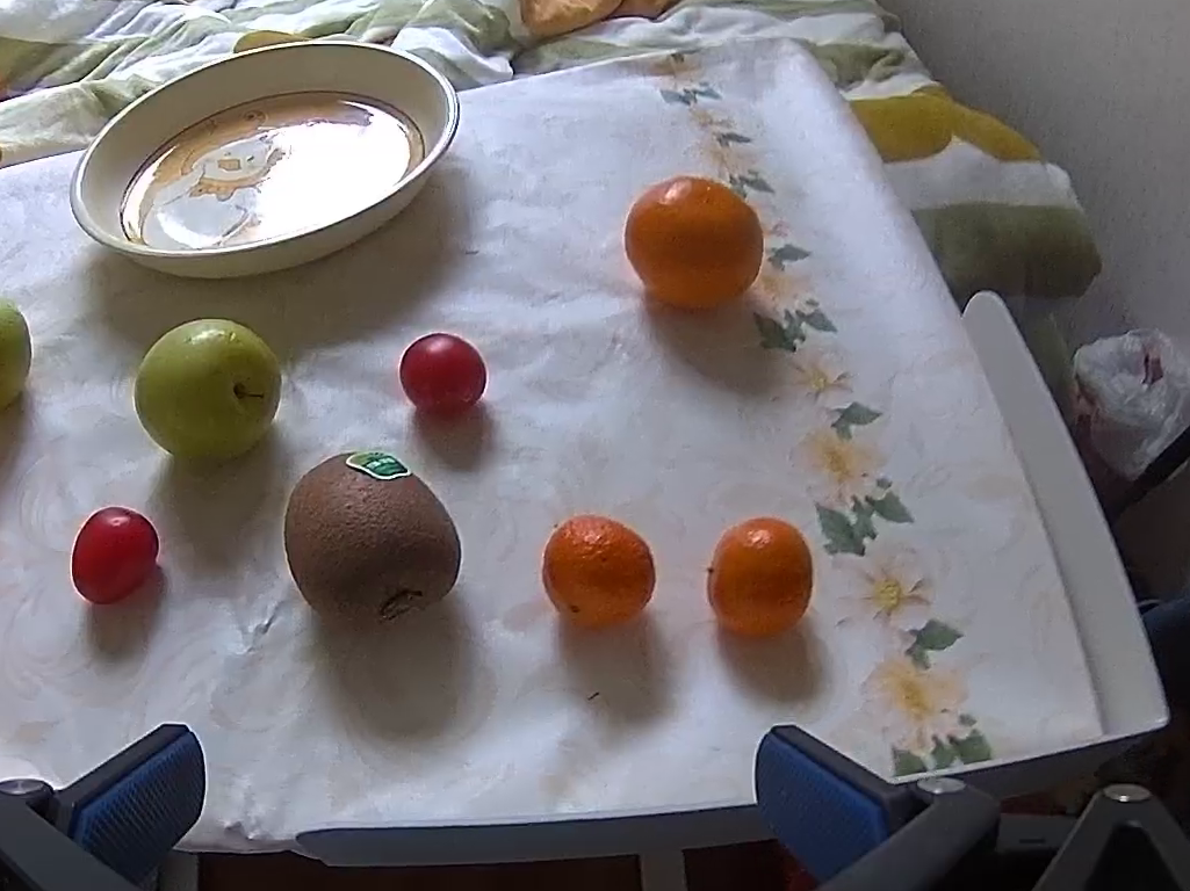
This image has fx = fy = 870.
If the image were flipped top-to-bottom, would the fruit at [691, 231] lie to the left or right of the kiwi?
right

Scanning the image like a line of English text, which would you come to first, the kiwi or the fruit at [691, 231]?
the kiwi

